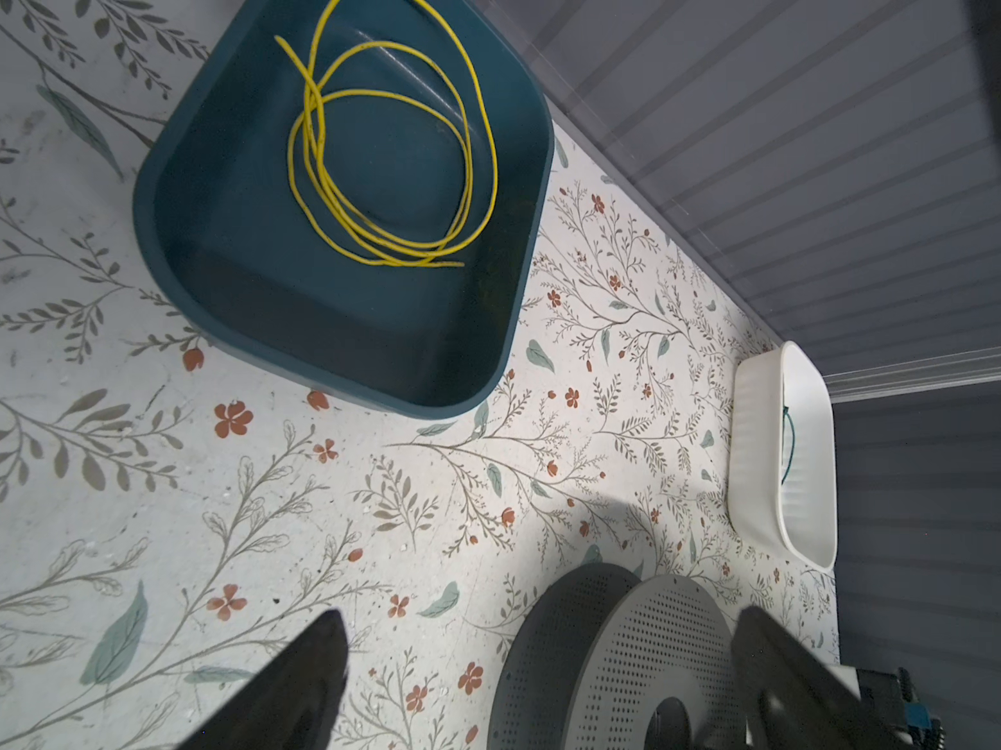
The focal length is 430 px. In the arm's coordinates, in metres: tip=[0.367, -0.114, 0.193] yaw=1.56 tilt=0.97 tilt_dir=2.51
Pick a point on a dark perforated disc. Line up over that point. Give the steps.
Dark perforated disc: pixel (567, 616)
Where the gripper would land: (316, 567)
Gap right in the image ≈ 0.170 m
Gap up in the image ≈ -0.043 m
Image right, in the arm's axes = (cos(yaw), sin(yaw)) = (cos(1.56), sin(1.56)) = (0.011, 1.000)
Image up, in the arm's axes = (-sin(yaw), cos(yaw)) = (-1.000, 0.011)
Move = gap right × image right + gap up × image up = 0.170 × (0.011, 1.000) + (-0.043) × (-1.000, 0.011) = (0.045, 0.170) m
New position = tip + move = (0.367, -0.114) + (0.045, 0.170) = (0.412, 0.056) m
Length of the move = √(0.045² + 0.170²) = 0.176 m
Lined up before the move (within 0.02 m)? 0.176 ≥ 0.02, so no
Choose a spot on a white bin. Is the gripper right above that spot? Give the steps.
White bin: pixel (768, 485)
Where the gripper would land: (316, 567)
Gap right in the image ≈ 0.422 m
Gap up in the image ≈ 0.049 m
Image right, in the arm's axes = (cos(yaw), sin(yaw)) = (cos(1.56), sin(1.56)) = (0.011, 1.000)
Image up, in the arm's axes = (-sin(yaw), cos(yaw)) = (-1.000, 0.011)
Move = gap right × image right + gap up × image up = 0.422 × (0.011, 1.000) + 0.049 × (-1.000, 0.011) = (-0.044, 0.423) m
New position = tip + move = (0.367, -0.114) + (-0.044, 0.423) = (0.323, 0.309) m
Length of the move = √((-0.044)² + 0.423²) = 0.425 m
Lined up (within 0.02 m)? 0.425 ≥ 0.02, so no
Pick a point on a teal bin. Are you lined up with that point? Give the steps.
Teal bin: pixel (396, 338)
Where the gripper would land: (316, 567)
Gap right in the image ≈ 0.029 m
Gap up in the image ≈ 0.122 m
Image right, in the arm's axes = (cos(yaw), sin(yaw)) = (cos(1.56), sin(1.56)) = (0.011, 1.000)
Image up, in the arm's axes = (-sin(yaw), cos(yaw)) = (-1.000, 0.011)
Move = gap right × image right + gap up × image up = 0.029 × (0.011, 1.000) + 0.122 × (-1.000, 0.011) = (-0.122, 0.030) m
New position = tip + move = (0.367, -0.114) + (-0.122, 0.030) = (0.245, -0.084) m
Length of the move = √((-0.122)² + 0.030²) = 0.126 m
Lined up (within 0.02 m)? 0.126 ≥ 0.02, so no
